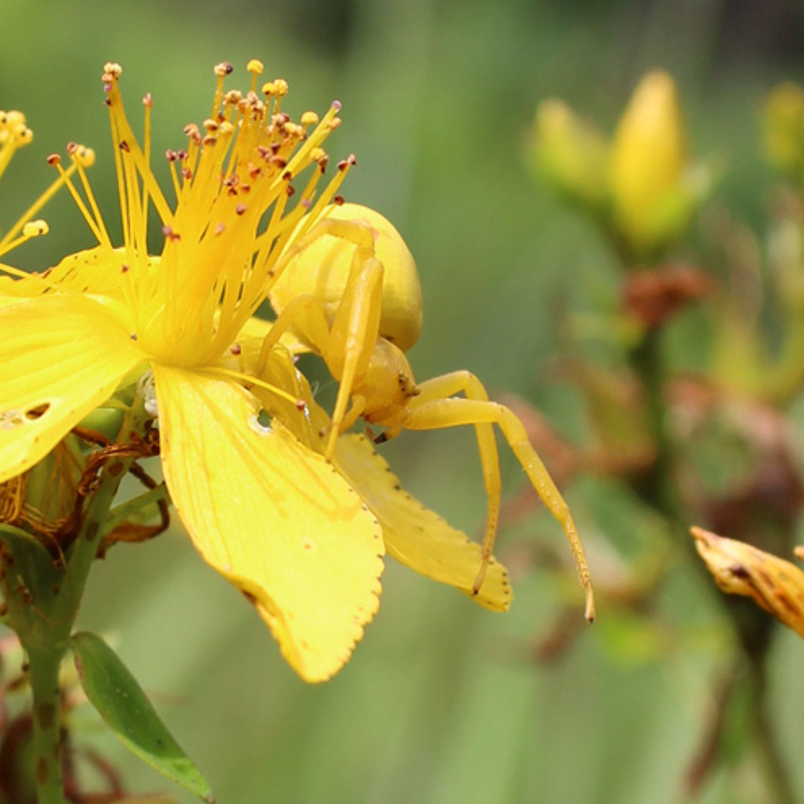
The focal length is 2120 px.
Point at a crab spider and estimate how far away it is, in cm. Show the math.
Position in the image: (384, 368)
Edge pixels: (303, 248), (593, 616)
Apparent size = √((593 − 303)² + (616 − 248)²) = 469 px
Actual size ≈ 1.7 cm
Distance = focal length × actual size ÷ apparent size = 2120 × 1.7 ÷ 469 = 7.7 cm
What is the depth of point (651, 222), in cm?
11.6
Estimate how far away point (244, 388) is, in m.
0.078
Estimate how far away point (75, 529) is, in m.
0.073
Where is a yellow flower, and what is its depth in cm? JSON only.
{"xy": [163, 355], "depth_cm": 7.8}
